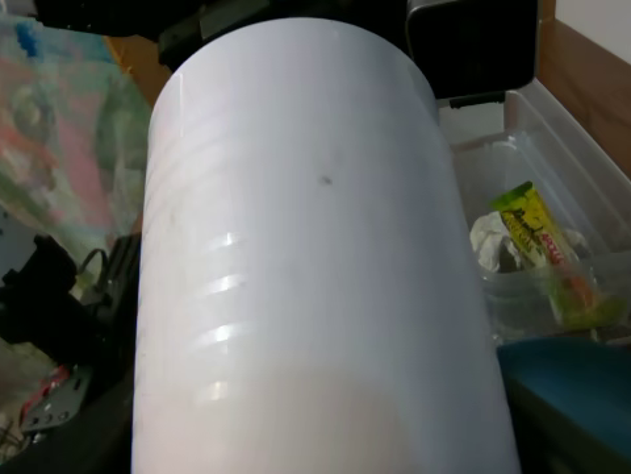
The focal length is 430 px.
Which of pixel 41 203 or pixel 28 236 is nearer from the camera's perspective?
pixel 28 236

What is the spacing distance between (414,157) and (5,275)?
43.3 centimetres

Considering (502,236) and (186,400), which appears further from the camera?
(502,236)

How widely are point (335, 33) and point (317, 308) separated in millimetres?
59

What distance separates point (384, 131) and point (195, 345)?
0.050 meters

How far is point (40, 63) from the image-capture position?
0.922m

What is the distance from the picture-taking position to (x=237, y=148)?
7.4 centimetres

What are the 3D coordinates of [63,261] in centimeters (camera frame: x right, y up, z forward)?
(-27.5, -2.7, 45.9)

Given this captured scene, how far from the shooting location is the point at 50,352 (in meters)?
0.453

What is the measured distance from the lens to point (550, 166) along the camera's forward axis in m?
0.451

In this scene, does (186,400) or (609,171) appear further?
(609,171)

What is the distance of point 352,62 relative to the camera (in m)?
0.085

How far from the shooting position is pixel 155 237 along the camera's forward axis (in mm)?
79

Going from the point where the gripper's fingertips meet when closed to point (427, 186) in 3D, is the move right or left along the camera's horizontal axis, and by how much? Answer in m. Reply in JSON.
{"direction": "right", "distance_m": 0.023}

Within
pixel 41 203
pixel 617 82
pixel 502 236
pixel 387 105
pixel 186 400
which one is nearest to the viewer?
pixel 186 400

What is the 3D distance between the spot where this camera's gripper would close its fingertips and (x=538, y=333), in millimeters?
338

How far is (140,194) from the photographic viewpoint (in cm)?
108.8

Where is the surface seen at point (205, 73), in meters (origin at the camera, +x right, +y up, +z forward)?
(-0.022, 0.033, 0.086)

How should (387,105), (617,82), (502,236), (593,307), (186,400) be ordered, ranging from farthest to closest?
(617,82)
(502,236)
(593,307)
(387,105)
(186,400)

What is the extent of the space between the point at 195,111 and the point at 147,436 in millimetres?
58

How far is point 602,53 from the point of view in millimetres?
647

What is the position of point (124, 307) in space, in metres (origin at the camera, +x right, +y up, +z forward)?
(-0.245, -0.090, 0.539)

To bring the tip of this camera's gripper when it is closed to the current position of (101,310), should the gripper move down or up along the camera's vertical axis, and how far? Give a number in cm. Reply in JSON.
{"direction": "down", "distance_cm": 5.7}

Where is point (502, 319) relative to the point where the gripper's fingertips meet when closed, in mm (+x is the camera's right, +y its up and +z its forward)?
(162, -36, 272)

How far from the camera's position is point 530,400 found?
0.087m

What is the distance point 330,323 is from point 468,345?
0.024 m
